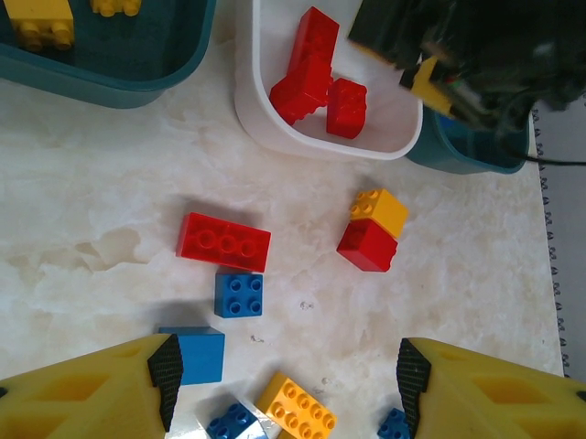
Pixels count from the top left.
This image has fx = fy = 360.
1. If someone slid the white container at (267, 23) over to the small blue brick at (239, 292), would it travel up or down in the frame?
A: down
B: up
A
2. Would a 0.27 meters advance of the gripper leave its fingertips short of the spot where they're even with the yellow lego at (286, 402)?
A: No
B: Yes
A
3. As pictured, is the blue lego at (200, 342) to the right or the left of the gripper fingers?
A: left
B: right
A
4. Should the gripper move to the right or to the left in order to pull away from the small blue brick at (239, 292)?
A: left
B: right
B
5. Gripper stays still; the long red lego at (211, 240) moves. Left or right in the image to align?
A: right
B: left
A
